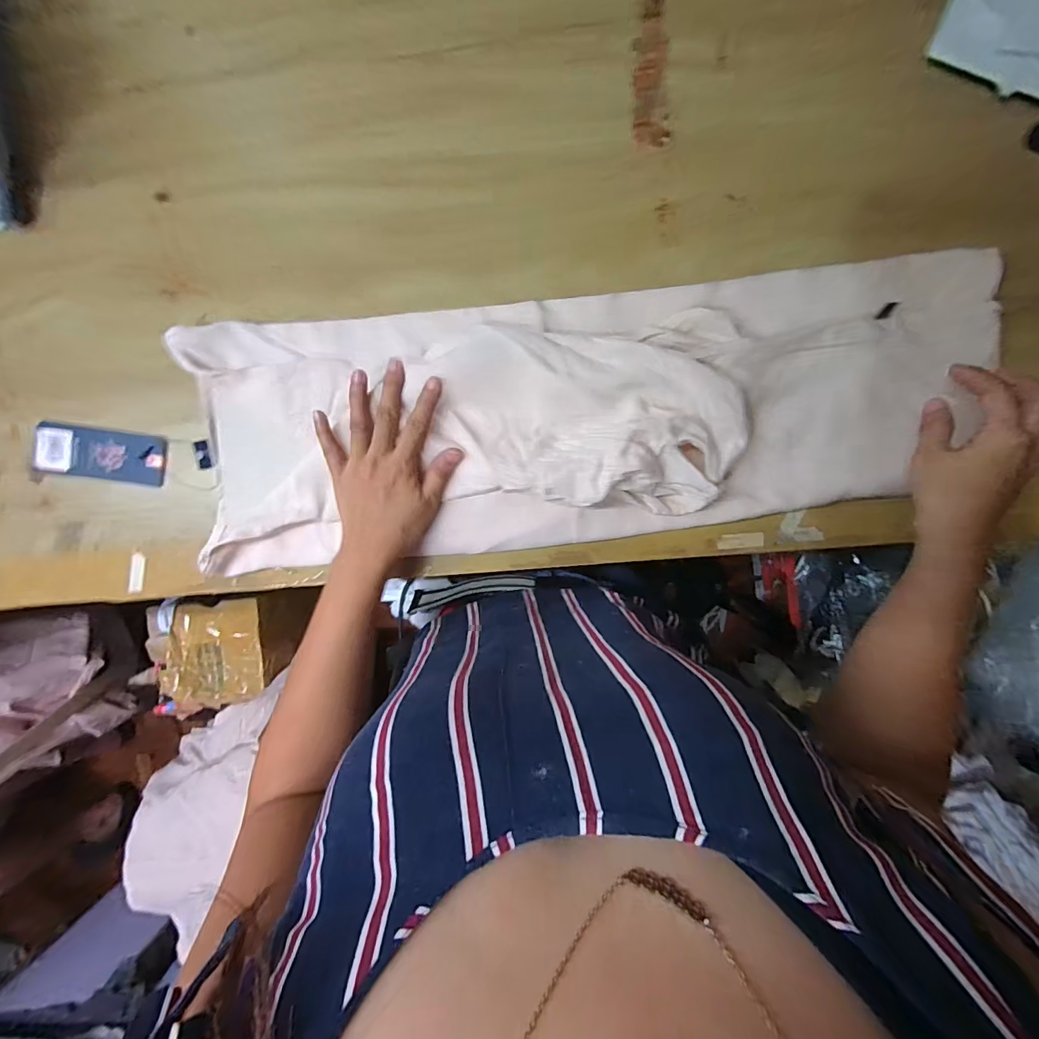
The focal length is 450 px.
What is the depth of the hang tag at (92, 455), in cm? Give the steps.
Opposite edges: (32, 446), (167, 462)
True span ≈ 12.1 cm
Span in pixels = √((167 − 32)² + (462 − 446)²) = 136 px
Distance from the camera = focal length × true span ÷ span in pixels = 450 × 12.1 ÷ 136 = 40.0 cm
